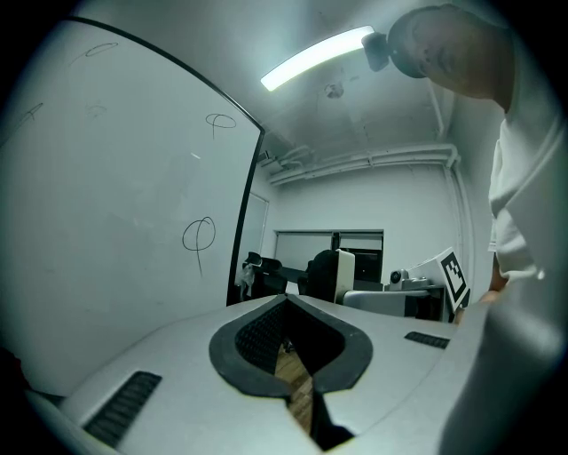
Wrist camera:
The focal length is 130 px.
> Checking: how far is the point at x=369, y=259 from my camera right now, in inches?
75.1
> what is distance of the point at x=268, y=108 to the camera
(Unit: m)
1.896
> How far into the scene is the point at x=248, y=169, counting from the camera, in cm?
41.2
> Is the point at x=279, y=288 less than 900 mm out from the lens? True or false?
False.
